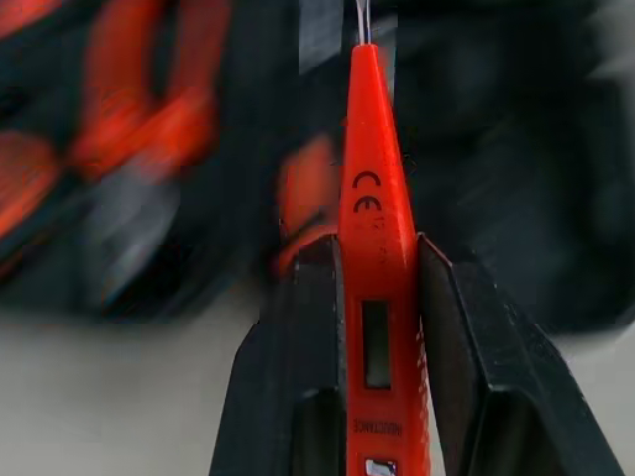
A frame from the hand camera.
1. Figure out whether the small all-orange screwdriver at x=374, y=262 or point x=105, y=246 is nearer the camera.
The small all-orange screwdriver at x=374, y=262 is the nearer one.
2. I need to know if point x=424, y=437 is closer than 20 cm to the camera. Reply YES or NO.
YES
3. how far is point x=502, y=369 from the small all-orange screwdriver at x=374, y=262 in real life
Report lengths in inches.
Somewhere around 1.4 in.
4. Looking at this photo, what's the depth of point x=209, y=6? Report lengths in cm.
It's 20.1 cm away.
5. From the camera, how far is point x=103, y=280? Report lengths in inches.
It's 6.5 in away.
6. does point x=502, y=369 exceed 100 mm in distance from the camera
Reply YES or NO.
NO
